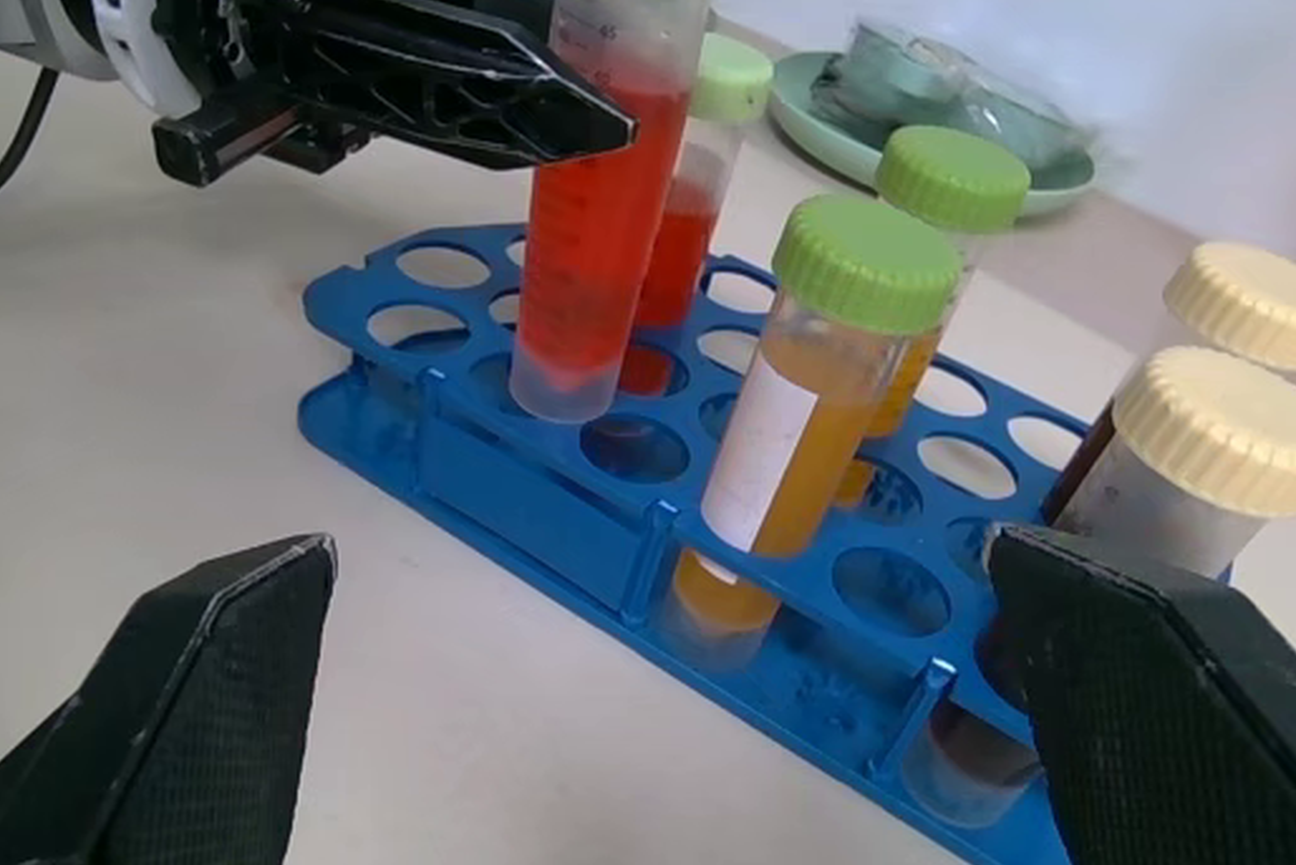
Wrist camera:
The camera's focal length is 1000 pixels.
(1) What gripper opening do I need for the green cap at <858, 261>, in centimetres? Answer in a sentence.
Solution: The green cap at <858, 261> has a width of 3.2 centimetres.
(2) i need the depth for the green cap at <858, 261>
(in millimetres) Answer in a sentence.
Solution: The camera is separated from the green cap at <858, 261> by 182 millimetres.
